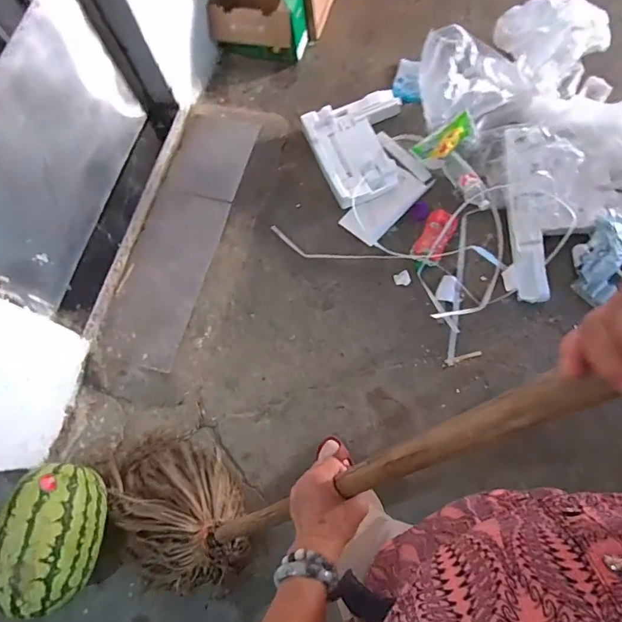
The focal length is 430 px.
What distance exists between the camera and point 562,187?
139.4 cm

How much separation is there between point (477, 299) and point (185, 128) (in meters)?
1.211

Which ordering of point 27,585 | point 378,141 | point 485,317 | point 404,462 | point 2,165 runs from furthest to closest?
point 378,141 → point 485,317 → point 2,165 → point 27,585 → point 404,462

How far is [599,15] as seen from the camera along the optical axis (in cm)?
149.0

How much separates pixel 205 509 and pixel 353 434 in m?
0.469

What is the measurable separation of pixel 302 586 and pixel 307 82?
173.8cm

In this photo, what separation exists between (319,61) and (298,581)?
5.993 feet

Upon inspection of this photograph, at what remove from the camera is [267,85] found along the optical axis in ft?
5.624

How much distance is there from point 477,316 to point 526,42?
932 millimetres

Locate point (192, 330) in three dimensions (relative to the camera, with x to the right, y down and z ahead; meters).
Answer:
(-0.383, 0.067, 1.395)

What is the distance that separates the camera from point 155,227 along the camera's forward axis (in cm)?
147.2

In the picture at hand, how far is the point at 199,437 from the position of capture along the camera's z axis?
1.298m

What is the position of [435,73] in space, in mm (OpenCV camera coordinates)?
(403, -761, 1424)

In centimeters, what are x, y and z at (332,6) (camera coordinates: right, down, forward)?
(8.8, -123.9, 182.5)

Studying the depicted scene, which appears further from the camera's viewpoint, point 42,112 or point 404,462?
point 42,112

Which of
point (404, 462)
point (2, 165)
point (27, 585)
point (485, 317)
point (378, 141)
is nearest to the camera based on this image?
point (404, 462)

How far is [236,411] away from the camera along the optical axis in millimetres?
1326

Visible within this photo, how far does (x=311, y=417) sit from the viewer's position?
50.53 inches

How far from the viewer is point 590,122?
1379mm

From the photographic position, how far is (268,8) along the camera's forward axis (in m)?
1.707

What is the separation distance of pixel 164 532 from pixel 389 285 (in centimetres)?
98.4

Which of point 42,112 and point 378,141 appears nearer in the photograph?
point 42,112
